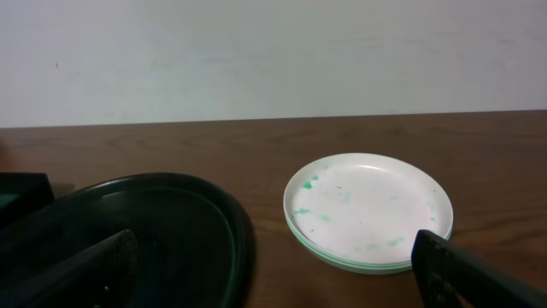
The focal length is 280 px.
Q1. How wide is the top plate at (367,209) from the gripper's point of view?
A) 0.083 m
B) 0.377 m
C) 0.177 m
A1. C) 0.177 m

